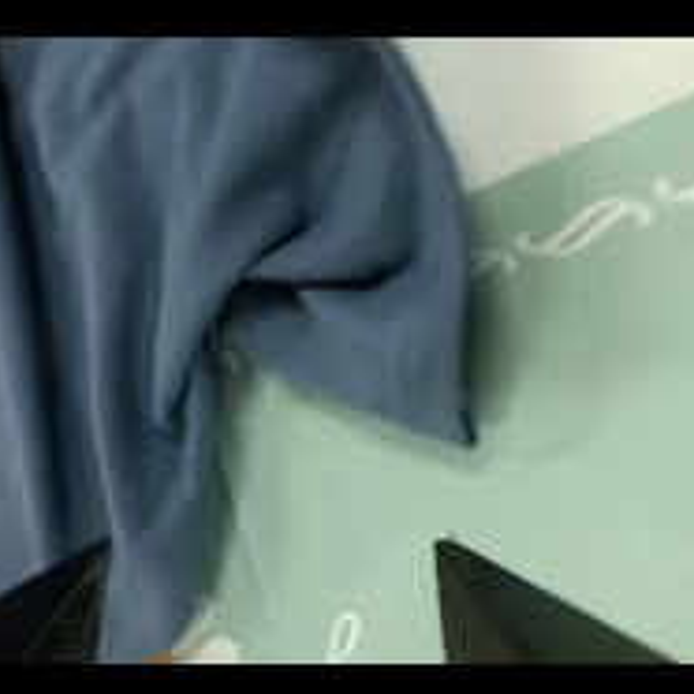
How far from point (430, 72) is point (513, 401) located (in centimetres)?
9.1

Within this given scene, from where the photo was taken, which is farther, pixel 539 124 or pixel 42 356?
pixel 42 356

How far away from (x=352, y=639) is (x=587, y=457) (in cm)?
11.1

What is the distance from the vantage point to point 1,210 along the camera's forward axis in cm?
33.8

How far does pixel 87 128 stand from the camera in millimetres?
308

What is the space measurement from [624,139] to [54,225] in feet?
0.72

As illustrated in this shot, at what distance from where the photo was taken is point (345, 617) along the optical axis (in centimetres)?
29.0

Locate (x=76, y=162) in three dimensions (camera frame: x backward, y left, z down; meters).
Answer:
(-0.312, 0.100, -0.068)

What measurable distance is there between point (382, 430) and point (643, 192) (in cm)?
10.2

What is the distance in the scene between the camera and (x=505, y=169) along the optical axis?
229 millimetres

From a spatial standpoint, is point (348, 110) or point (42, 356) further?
point (42, 356)

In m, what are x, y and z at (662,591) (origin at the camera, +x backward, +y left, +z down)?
(-0.221, -0.079, 0.062)

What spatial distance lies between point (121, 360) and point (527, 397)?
0.15 metres

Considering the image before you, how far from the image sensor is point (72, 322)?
34.1 centimetres

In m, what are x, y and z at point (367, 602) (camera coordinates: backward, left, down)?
(-0.282, -0.007, 0.085)

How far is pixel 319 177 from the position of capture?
258 millimetres

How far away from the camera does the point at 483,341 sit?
241mm

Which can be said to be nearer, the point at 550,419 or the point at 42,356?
the point at 550,419

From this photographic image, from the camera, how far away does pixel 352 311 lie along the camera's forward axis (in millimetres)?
256

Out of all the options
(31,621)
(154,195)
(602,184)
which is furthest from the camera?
(154,195)

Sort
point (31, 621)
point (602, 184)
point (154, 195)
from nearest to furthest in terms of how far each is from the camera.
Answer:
point (31, 621)
point (602, 184)
point (154, 195)

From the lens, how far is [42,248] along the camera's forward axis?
13.50 inches

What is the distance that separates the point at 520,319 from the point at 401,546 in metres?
0.08
